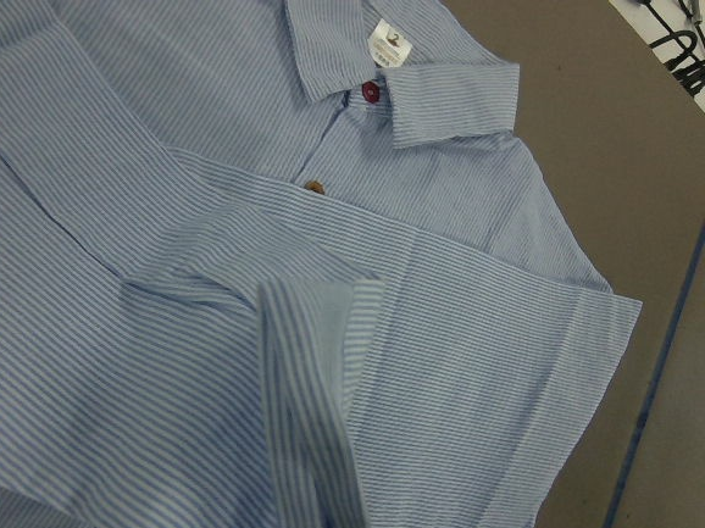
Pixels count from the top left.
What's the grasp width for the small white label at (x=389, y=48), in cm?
2.5 cm
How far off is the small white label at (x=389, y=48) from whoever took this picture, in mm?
339 mm
